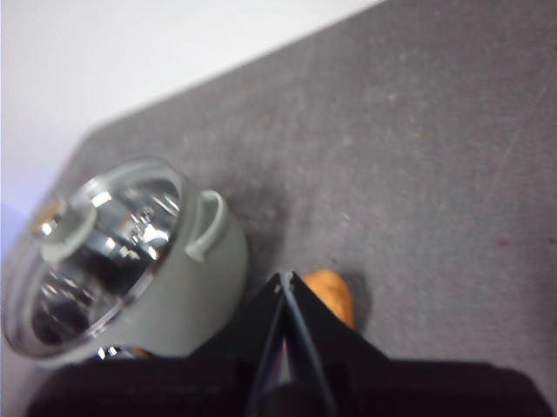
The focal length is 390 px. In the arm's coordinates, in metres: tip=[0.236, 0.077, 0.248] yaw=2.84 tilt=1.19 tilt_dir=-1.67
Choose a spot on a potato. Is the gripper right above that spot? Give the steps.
Potato: pixel (329, 295)
Going straight down, the gripper lands: below the picture
Gap right in the picture ≈ -0.047 m
Gap up in the picture ≈ 0.109 m
Picture right, in the arm's axes = (cos(yaw), sin(yaw)) = (cos(2.84), sin(2.84)) = (-0.955, 0.297)
Picture up, in the arm's axes = (-sin(yaw), cos(yaw)) = (-0.297, -0.955)
Move = gap right × picture right + gap up × picture up = -0.047 × (-0.955, 0.297) + 0.109 × (-0.297, -0.955) = (0.013, -0.118) m
Target = tip + move = (0.236, 0.077) + (0.013, -0.118) = (0.249, -0.041) m
Length of the move = √(0.013² + (-0.118)²) = 0.119 m
Lined up (within 0.02 m)? 0.119 ≥ 0.02, so no
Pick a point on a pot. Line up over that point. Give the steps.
Pot: pixel (131, 261)
Going straight down, the gripper lands: below the picture
Gap right in the picture ≈ -0.302 m
Gap up in the picture ≈ 0.223 m
Picture right, in the arm's axes = (cos(yaw), sin(yaw)) = (cos(2.84), sin(2.84)) = (-0.955, 0.297)
Picture up, in the arm's axes = (-sin(yaw), cos(yaw)) = (-0.297, -0.955)
Move = gap right × picture right + gap up × picture up = -0.302 × (-0.955, 0.297) + 0.223 × (-0.297, -0.955) = (0.222, -0.303) m
Target = tip + move = (0.236, 0.077) + (0.222, -0.303) = (0.458, -0.226) m
Length of the move = √(0.222² + (-0.303)²) = 0.376 m
Lined up before moving (within 0.02 m)? 0.376 ≥ 0.02, so no
